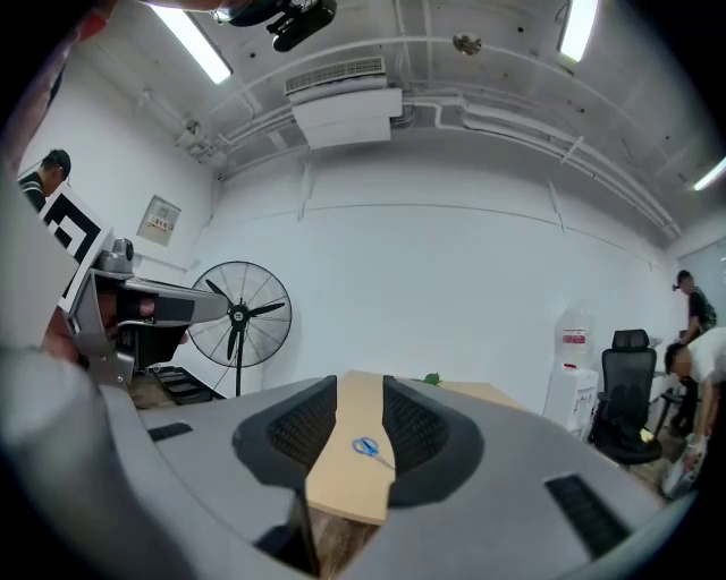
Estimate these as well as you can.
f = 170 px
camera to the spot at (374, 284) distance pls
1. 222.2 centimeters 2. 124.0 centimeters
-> 2
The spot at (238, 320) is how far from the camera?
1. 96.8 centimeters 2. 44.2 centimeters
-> 1
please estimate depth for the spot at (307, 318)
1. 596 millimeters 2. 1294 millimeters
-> 2
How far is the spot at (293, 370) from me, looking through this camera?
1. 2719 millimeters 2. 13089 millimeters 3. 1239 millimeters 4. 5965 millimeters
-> 3
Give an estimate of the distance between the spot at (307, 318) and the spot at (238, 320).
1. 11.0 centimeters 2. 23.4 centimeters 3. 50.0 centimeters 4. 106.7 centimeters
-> 3
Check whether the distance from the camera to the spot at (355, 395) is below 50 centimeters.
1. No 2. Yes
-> 1
